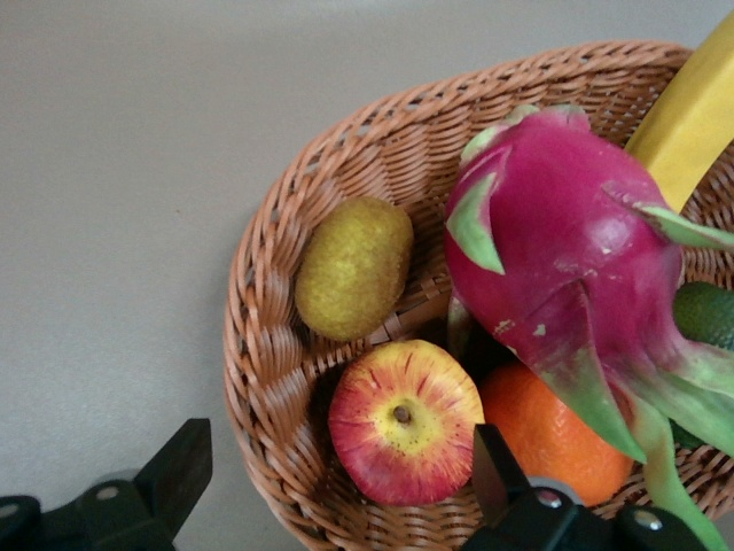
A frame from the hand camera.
### To bring the tangerine to the apple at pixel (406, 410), should the robot move it toward the left or the right side of the image?
[1] right
[2] left
2

### Given that the banana won't move, must the apple go left or right to reach it?
[1] right
[2] left
1

### Measured from the camera's view, what's the offset of the brownish-green fruit at pixel (350, 280) from the banana at pixel (684, 132) in left/right, up/down and forward/back?
[1] right by 17 cm, down by 8 cm, back by 3 cm
[2] right by 17 cm, up by 8 cm, back by 3 cm
[3] left by 17 cm, down by 8 cm, back by 3 cm
[4] left by 17 cm, up by 8 cm, back by 3 cm
3

### Is the apple small enough across to fit between gripper fingers set to 3 cm?
[1] Yes
[2] No
2

### Is the brownish-green fruit at pixel (350, 280) skinnier than 8 cm?
[1] Yes
[2] No
1

### vertically in the picture, does the brownish-green fruit at pixel (350, 280) go down or up to reach the apple?
[1] up
[2] down
2

### In image coordinates, must the tangerine move up or down to reach the banana?
[1] down
[2] up
2

